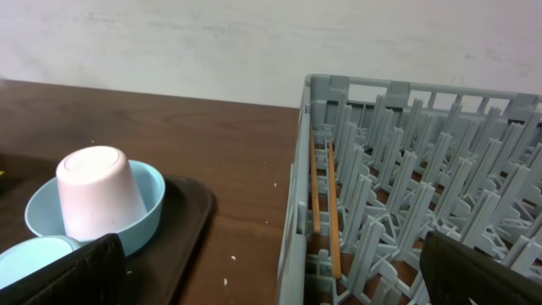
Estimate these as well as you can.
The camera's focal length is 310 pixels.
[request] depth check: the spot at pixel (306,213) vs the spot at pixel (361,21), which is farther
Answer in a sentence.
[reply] The spot at pixel (361,21) sits farther back.
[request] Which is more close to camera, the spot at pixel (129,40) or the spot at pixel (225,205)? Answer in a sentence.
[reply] The closer one is the spot at pixel (225,205).
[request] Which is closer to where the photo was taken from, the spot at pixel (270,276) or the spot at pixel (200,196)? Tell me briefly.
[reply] The spot at pixel (270,276), I think.
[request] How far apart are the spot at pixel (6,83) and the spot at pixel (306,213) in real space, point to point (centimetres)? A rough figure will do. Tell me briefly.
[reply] Best guess: 75 centimetres.
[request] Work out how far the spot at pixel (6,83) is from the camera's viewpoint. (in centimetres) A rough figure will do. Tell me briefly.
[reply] Somewhere near 64 centimetres.
